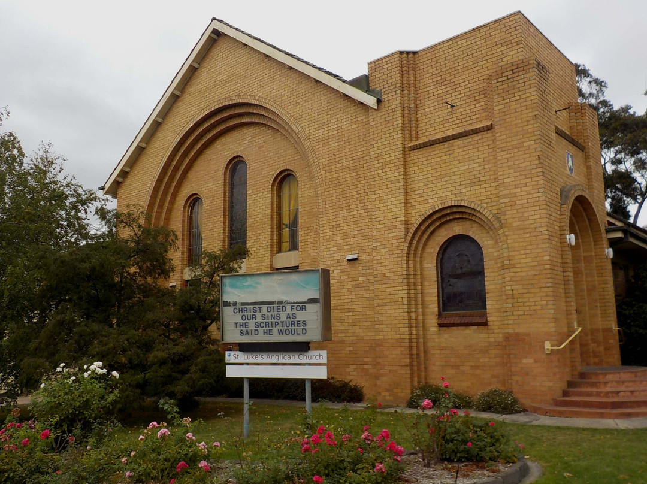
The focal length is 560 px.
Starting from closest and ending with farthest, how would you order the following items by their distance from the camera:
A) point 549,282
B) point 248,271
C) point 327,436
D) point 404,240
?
point 327,436, point 549,282, point 404,240, point 248,271

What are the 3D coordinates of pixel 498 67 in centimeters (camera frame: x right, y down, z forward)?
(392, -391, 1251)

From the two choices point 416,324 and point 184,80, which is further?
point 184,80

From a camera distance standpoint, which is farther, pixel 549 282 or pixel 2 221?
pixel 2 221

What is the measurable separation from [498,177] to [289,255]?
6.86 metres

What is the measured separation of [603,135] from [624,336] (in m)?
18.0

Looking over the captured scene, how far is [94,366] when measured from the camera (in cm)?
864

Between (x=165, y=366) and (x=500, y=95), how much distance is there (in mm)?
9287

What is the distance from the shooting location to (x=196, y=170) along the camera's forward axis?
2017cm

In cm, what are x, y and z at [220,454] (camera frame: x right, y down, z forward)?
(-135, 280, 736)

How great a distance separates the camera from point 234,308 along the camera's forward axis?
11.1 metres

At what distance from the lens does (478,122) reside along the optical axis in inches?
503

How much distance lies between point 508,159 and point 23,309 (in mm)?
11694

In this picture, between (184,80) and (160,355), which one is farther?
(184,80)

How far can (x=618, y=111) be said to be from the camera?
30.2 metres

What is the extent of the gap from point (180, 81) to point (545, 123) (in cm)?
1288

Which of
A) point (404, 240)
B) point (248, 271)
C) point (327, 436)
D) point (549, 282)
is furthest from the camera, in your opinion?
point (248, 271)

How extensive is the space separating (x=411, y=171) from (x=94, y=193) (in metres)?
8.46

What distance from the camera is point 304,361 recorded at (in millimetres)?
10297

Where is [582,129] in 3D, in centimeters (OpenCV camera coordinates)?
(672, -292, 1450)

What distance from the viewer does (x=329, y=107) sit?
1536 cm

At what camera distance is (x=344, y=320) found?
14180 millimetres

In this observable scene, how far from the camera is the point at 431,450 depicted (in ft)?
23.4
